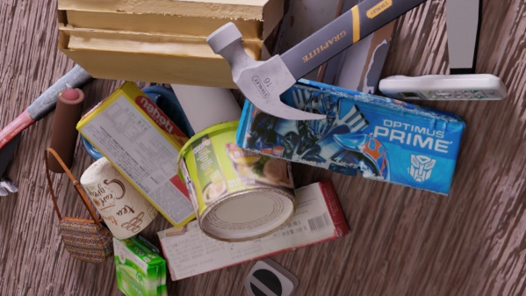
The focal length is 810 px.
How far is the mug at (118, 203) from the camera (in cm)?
115.3
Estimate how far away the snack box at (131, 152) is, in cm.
107.6
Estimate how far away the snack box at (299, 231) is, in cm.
107.2
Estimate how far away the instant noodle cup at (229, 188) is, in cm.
97.0
